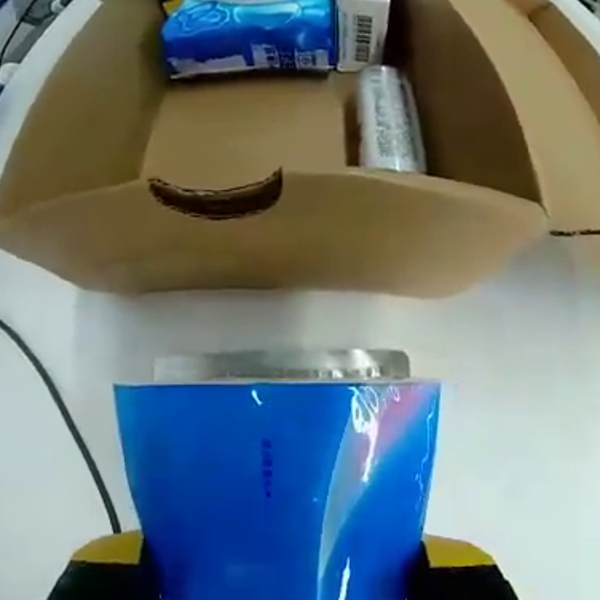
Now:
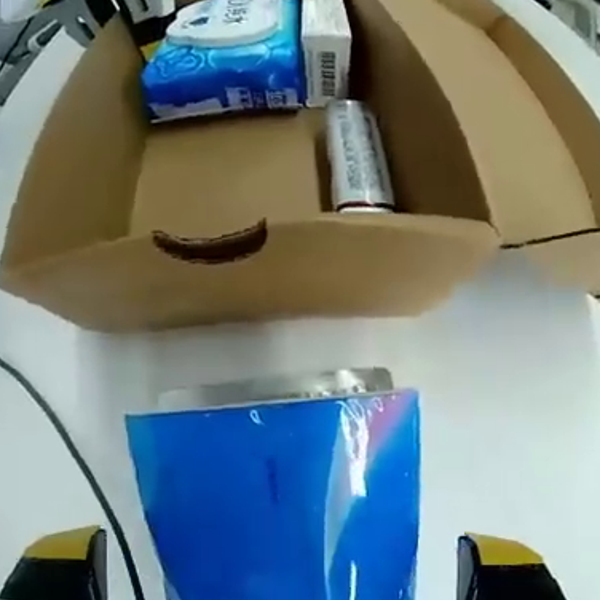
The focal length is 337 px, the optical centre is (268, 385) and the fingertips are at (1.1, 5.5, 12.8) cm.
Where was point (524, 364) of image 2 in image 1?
[549, 364]
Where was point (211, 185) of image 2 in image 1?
[229, 142]
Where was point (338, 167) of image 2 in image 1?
[367, 132]
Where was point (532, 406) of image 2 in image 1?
[552, 408]
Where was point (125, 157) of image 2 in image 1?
[139, 109]
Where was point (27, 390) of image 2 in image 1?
[23, 351]
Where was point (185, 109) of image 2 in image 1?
[207, 65]
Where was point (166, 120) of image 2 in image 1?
[186, 76]
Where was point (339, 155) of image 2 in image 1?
[369, 120]
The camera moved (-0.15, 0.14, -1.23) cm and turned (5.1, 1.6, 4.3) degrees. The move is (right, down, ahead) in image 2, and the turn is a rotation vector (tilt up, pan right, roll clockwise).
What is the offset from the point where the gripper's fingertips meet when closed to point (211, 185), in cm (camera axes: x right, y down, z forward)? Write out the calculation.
In image 1: (229, 142)
Lens distortion: too large to triangulate
Depth by eye ≈ 17.0 cm
Right of the camera ≈ -3.3 cm
Down from the camera ≈ -11.6 cm
Offset = (right, down, depth) - fingertips = (-3.3, -11.6, 17.0) - (1.1, 5.5, 12.8) = (-4.4, -17.1, 4.2) cm
Between the fingers? no
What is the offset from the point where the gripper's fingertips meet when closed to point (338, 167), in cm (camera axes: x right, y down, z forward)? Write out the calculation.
In image 1: (367, 132)
Lens distortion: too large to triangulate
Depth by eye ≈ 13.5 cm
Right of the camera ≈ 3.3 cm
Down from the camera ≈ -10.5 cm
Offset = (right, down, depth) - fingertips = (3.3, -10.5, 13.5) - (1.1, 5.5, 12.8) = (2.2, -16.0, 0.7) cm
Between the fingers? no
